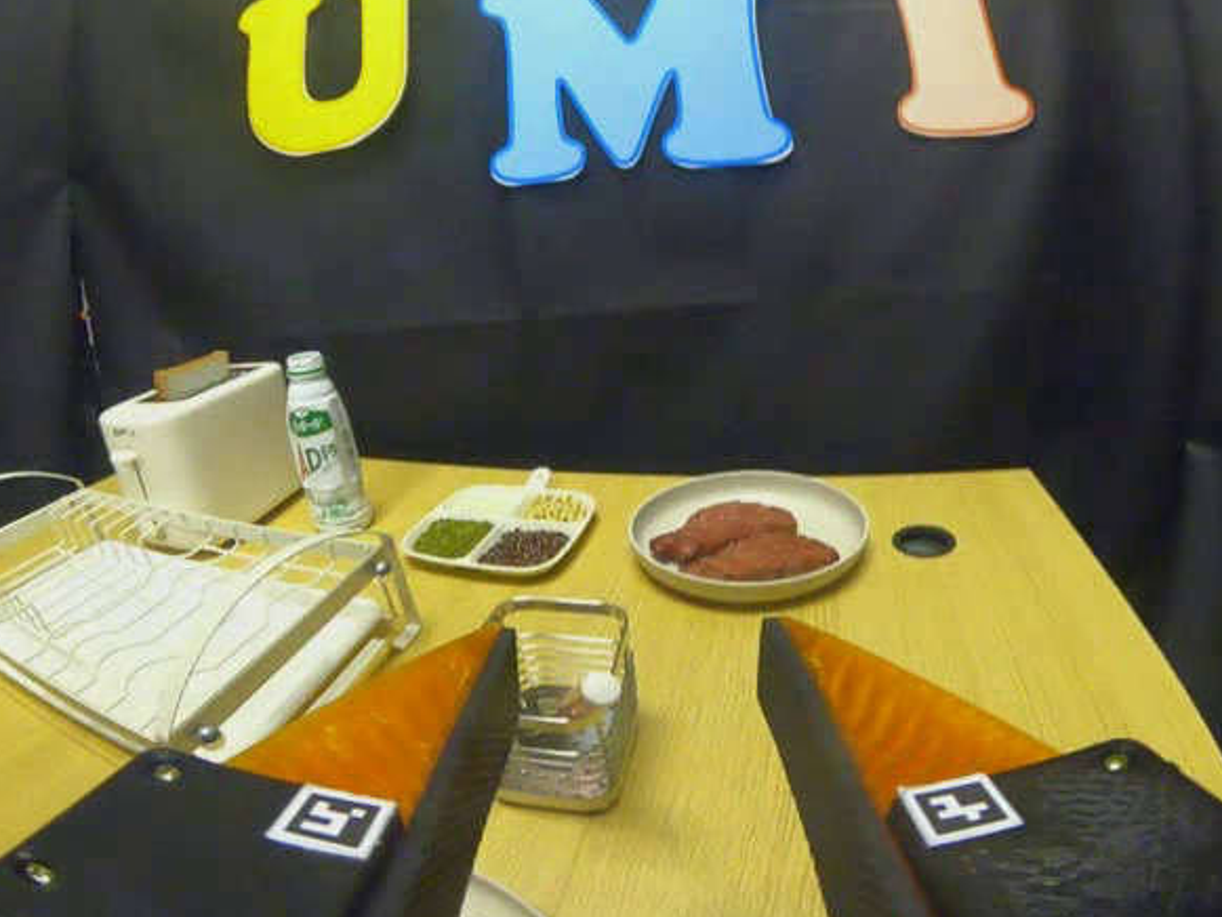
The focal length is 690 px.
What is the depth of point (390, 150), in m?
0.75
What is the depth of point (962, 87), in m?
0.63
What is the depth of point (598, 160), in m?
0.72
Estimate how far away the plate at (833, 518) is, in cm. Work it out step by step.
Physical size ≈ 19.8 cm
Edge pixels: (629, 537), (867, 537)
Size in pixels = 867 - 629 = 238 px
Distance = focal length · physical size / size in pixels = 690 · 19.8 / 238 = 57.4 cm
